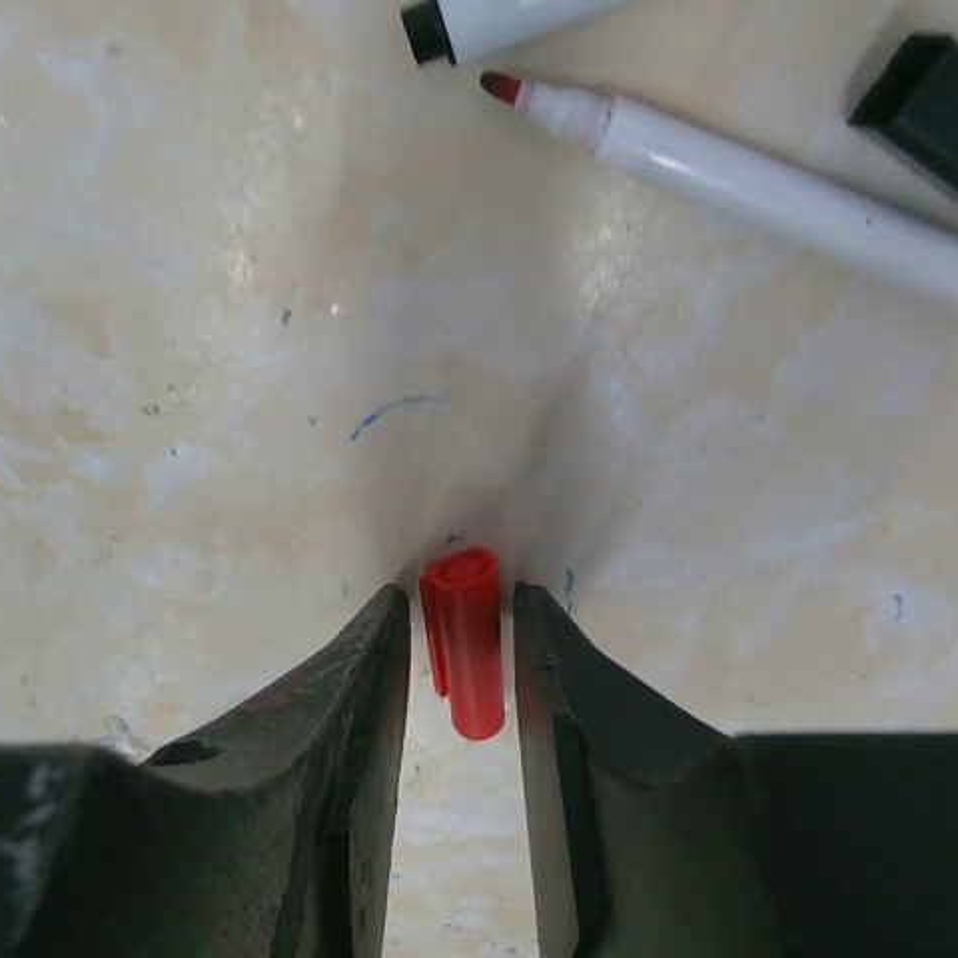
To shift a zoomed-in viewing window from the red pen cap at pixel x=458, y=583 over to the white-barrelled pen at pixel x=627, y=134, would the window move left or right?
=> Right.
If this picture were rotated 180 degrees, would the red pen cap at pixel x=458, y=583 end up to the right or left of the white-barrelled pen at pixel x=627, y=134?
=> Right.
Seen from the wrist camera, if a straight sideways move brings the gripper against the black cap at pixel x=937, y=104, which side of the black cap at pixel x=937, y=104, left or right, stays untouched?
=> Right.
